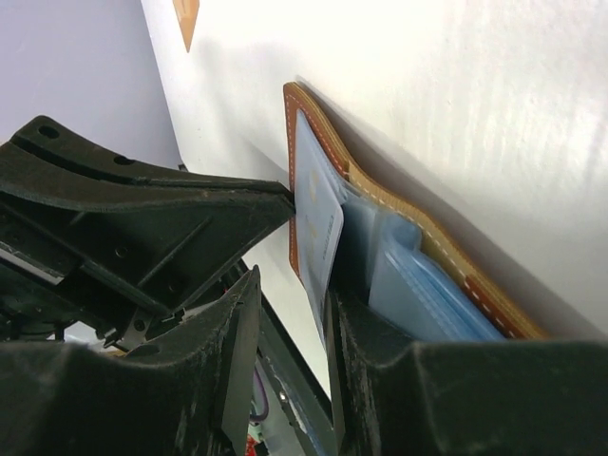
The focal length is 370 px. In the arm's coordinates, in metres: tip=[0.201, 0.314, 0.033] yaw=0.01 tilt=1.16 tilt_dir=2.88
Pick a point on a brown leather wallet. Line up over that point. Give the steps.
Brown leather wallet: pixel (501, 311)
Going straight down, the gripper lands at: (313, 272)
Error right in the picture ≈ 0.072 m
Error up in the picture ≈ 0.047 m (as if seen from straight overhead; perspective puts the point's pixel below the landing spot)
Picture right, in the arm's axes = (cos(yaw), sin(yaw)) = (cos(0.01), sin(0.01)) = (1.000, 0.010)
Picture up, in the arm's axes = (-sin(yaw), cos(yaw)) = (-0.010, 1.000)
Move = error right · picture right + error up · picture up = 0.072 · (1.000, 0.010) + 0.047 · (-0.010, 1.000) = (0.072, 0.048) m
New position = tip + move = (0.201, 0.314) + (0.072, 0.048) = (0.273, 0.362) m
Distance to move = √(0.072² + 0.048²) = 0.087 m
Lined up before moving (within 0.02 m)? 0.087 ≥ 0.02, so no
